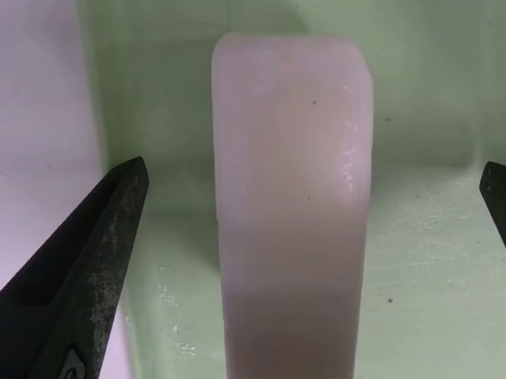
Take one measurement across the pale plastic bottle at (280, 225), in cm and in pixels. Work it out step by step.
Real size ≈ 2.8 cm
Edges: (219, 225), (365, 225)
Apparent size = 365 − 219 = 146 px
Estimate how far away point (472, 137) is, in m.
0.136
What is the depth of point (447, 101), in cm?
13.2
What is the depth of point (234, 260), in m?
0.084
